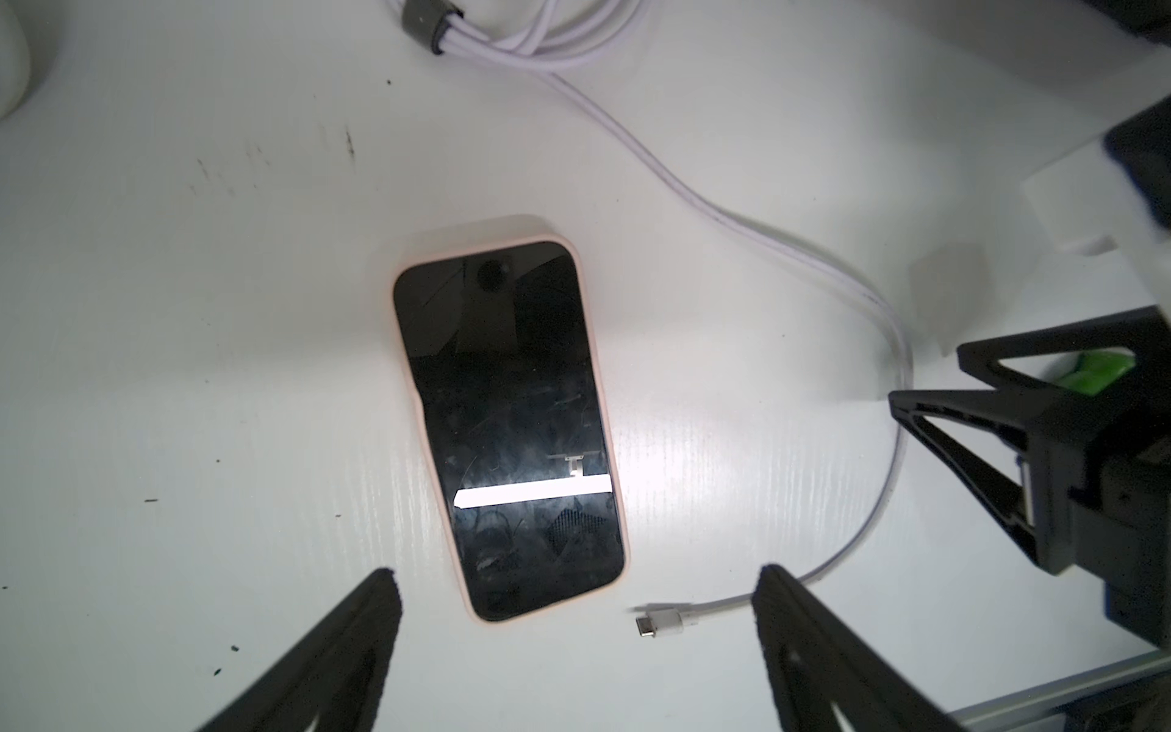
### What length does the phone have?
146 millimeters.

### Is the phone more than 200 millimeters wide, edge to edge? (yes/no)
No.

